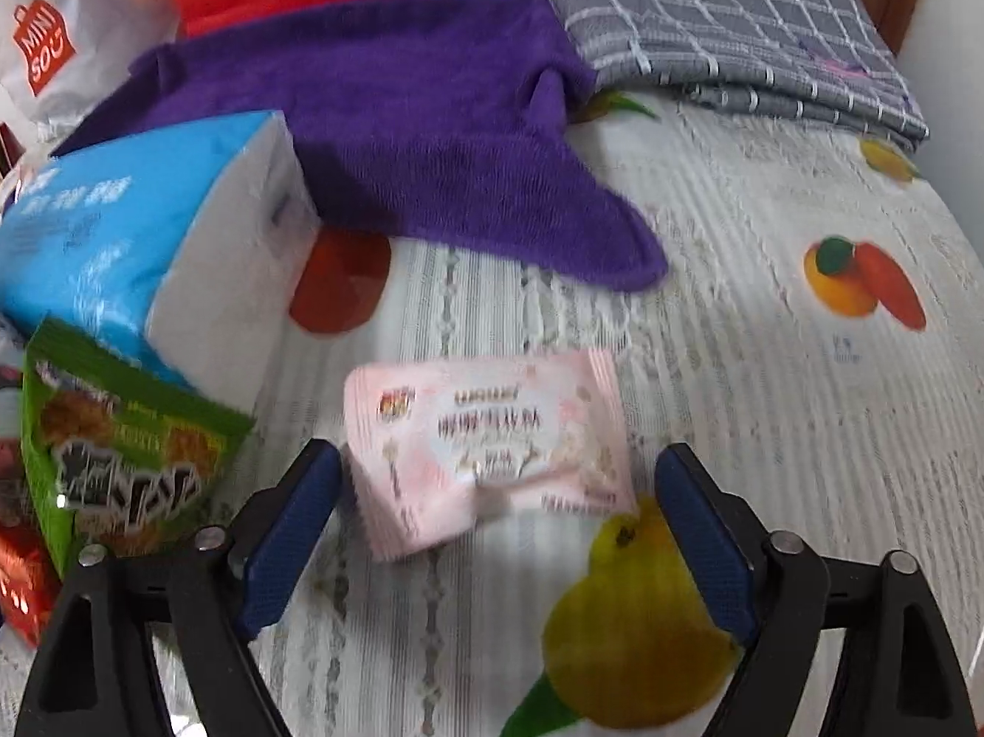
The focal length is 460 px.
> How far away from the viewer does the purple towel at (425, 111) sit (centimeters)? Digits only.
20.8
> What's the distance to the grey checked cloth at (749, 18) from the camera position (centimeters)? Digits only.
24.5
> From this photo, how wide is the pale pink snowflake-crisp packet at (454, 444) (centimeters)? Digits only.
4.2
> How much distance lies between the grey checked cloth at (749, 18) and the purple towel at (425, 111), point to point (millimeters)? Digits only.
259
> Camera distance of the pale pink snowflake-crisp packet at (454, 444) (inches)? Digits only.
4.1
